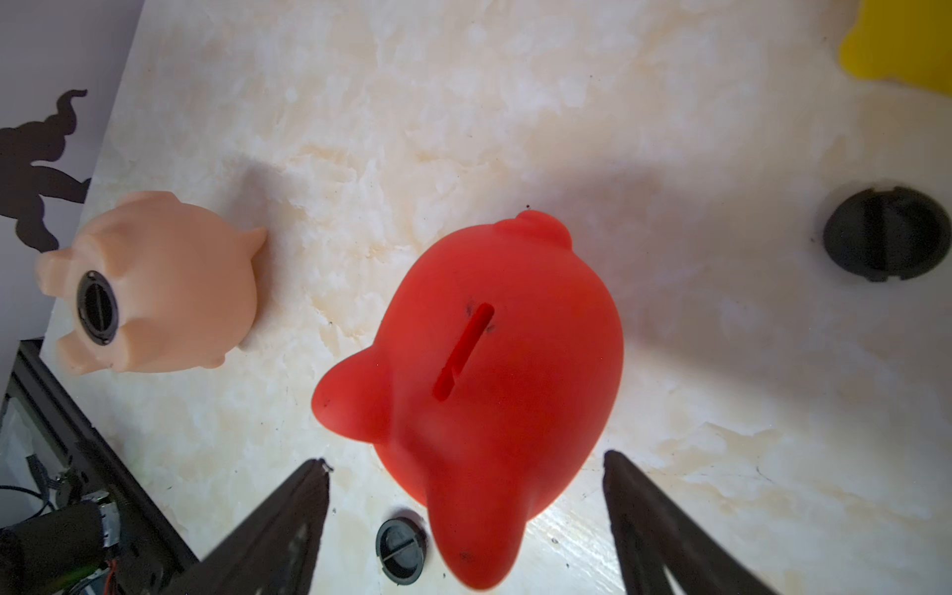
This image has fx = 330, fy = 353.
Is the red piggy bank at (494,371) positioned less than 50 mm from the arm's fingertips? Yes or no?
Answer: Yes.
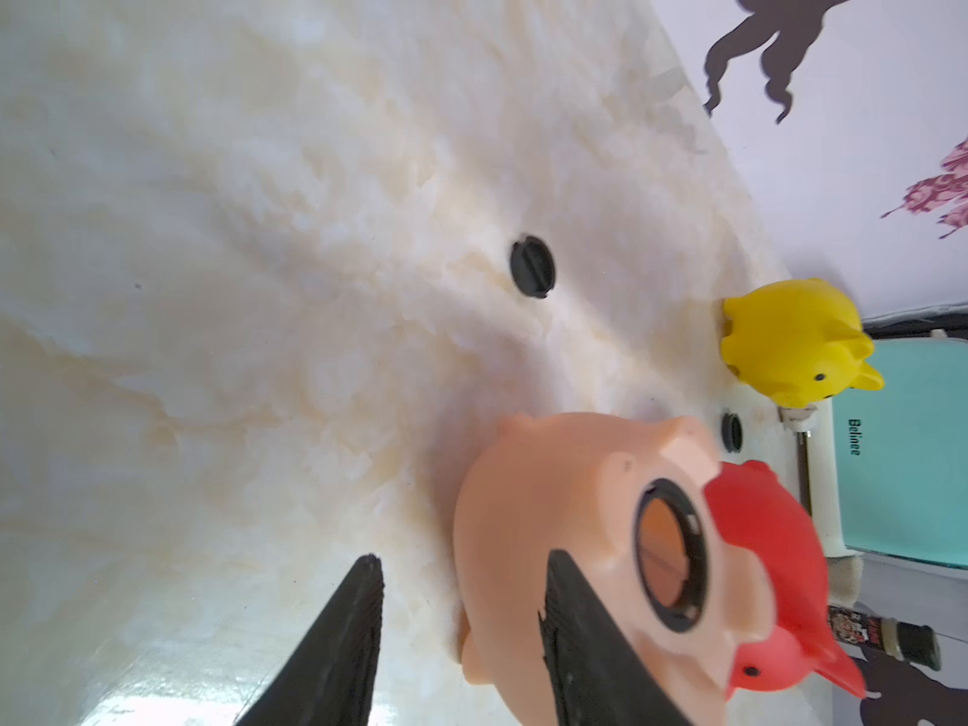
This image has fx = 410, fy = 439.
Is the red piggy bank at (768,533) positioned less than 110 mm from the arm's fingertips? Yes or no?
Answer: No.
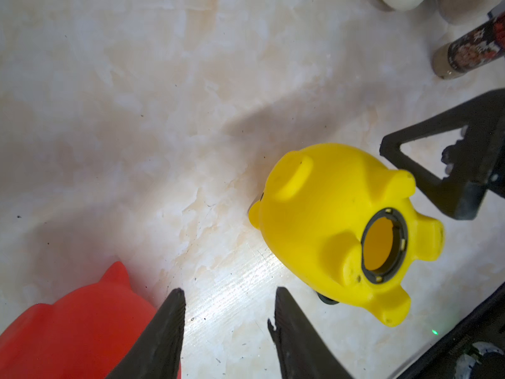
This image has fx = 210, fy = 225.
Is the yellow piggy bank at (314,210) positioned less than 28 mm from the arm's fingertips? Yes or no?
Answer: No.
